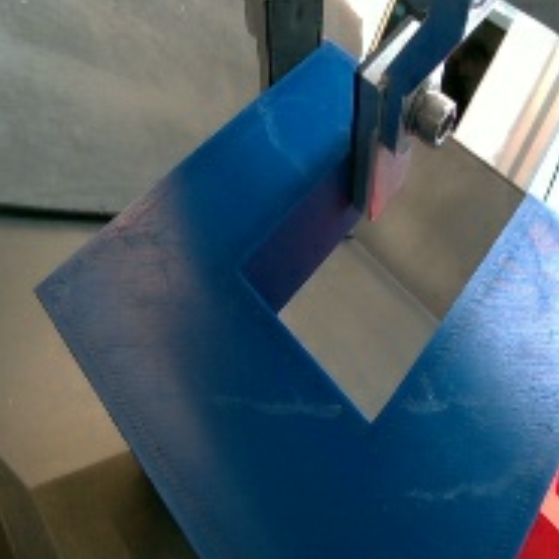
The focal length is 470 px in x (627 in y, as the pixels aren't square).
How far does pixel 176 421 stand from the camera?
0.307 feet

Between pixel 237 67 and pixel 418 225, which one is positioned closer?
pixel 237 67

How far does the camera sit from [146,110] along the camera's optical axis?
1.184 ft

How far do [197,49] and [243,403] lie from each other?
1.221ft

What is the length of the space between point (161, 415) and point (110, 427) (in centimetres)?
13.0

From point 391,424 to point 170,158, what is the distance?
0.316m

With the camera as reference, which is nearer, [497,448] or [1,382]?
[497,448]

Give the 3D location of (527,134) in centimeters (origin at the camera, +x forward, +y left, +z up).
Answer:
(56.7, -31.1, 13.7)

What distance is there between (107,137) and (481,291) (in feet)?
0.951

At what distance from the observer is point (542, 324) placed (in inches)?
3.92

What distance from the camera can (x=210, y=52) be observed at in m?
0.431

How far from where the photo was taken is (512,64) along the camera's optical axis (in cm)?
58.1

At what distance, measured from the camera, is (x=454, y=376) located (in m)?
0.095

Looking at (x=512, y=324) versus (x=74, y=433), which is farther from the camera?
(x=74, y=433)

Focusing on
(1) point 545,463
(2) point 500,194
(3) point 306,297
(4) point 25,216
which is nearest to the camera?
(1) point 545,463

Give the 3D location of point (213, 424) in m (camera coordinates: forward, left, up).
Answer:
(0.093, 0.013, -0.021)

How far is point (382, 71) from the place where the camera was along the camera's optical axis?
10.7cm

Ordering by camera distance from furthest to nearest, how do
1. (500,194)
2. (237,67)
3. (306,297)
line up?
(500,194) > (237,67) > (306,297)

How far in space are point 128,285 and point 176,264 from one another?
11 millimetres

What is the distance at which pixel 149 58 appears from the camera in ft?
1.218

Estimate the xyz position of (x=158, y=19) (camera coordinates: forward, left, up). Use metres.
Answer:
(0.385, 0.100, 0.161)

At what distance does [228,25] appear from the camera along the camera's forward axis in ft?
1.507

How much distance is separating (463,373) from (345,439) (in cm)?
2.7
